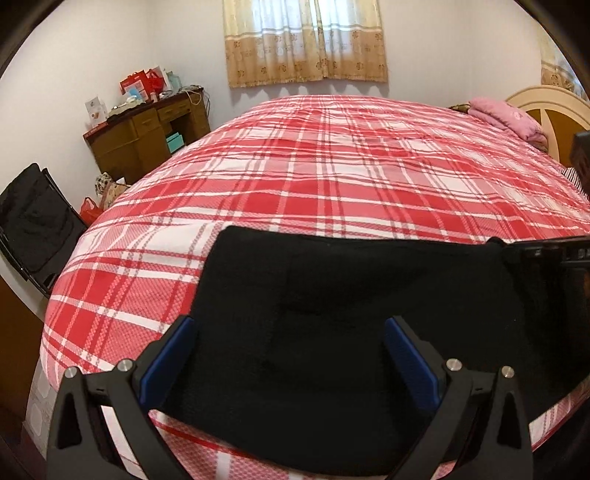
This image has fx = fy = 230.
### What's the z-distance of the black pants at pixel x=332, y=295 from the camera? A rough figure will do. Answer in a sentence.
The black pants at pixel x=332, y=295 appears at a camera distance of 12 centimeters.

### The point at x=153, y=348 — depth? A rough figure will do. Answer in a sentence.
The estimated depth of the point at x=153, y=348 from the camera is 7 centimeters.

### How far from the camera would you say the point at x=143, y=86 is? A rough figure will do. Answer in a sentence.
In camera coordinates, the point at x=143, y=86 has a depth of 123 centimeters.

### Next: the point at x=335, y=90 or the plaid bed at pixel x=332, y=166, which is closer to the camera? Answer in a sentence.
Comparing the point at x=335, y=90 with the plaid bed at pixel x=332, y=166, the nearer to the camera is the plaid bed at pixel x=332, y=166.

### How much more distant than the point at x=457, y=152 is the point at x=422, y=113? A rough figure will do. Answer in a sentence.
Behind the point at x=457, y=152, at a greater camera distance, sits the point at x=422, y=113, by 33 centimeters.

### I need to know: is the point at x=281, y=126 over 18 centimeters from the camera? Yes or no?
yes

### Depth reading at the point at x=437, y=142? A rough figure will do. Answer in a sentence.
From the viewpoint of this photo, the point at x=437, y=142 is 37 centimeters away.

